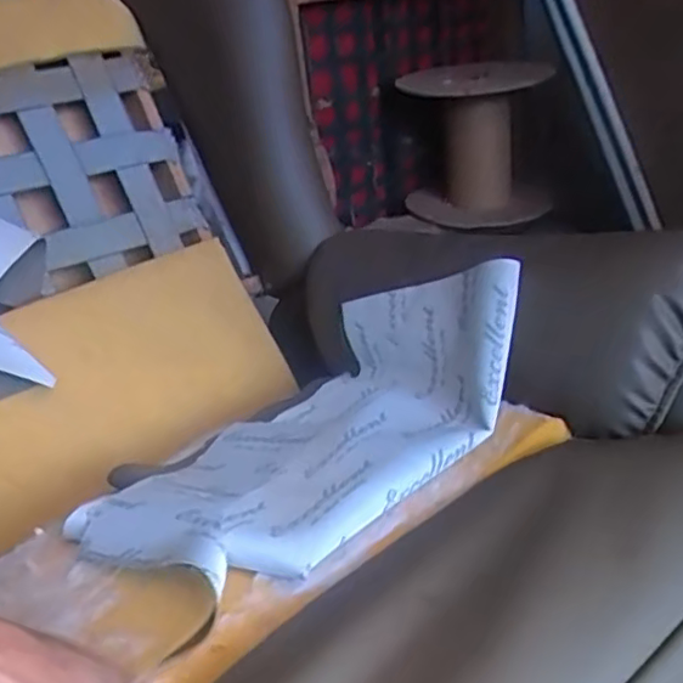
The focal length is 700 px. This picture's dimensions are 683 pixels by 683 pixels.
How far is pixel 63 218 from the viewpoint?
0.921 m

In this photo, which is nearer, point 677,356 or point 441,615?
point 441,615

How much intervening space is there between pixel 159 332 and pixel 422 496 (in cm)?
47.4

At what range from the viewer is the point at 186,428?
2.942 ft

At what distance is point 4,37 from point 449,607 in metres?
0.897

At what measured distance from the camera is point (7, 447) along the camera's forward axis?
0.814 metres

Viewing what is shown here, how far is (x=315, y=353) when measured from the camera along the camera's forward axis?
102.7 centimetres

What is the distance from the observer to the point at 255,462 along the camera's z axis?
0.698 m

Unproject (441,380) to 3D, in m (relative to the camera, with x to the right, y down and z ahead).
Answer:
(0.106, 0.042, 0.740)

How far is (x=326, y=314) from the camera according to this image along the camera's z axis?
3.185 ft

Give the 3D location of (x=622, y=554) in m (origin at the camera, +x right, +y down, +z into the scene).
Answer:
(0.197, 0.149, 0.491)

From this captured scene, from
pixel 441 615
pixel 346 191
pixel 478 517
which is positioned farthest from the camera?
pixel 346 191

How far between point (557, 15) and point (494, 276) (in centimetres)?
69.1

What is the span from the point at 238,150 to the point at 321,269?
0.474 meters

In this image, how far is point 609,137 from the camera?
1611 millimetres

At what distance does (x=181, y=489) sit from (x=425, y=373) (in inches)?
11.18

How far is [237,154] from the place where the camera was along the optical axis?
134.4 cm

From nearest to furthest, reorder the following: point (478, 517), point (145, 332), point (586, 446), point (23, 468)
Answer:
1. point (478, 517)
2. point (586, 446)
3. point (23, 468)
4. point (145, 332)

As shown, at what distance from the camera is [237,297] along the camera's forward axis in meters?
0.979

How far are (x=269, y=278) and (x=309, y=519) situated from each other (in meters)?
0.534

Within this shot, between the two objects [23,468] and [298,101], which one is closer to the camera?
[23,468]

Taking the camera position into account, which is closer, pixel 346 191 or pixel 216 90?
pixel 216 90

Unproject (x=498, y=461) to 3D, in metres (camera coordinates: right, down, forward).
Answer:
(0.139, 0.106, 0.619)
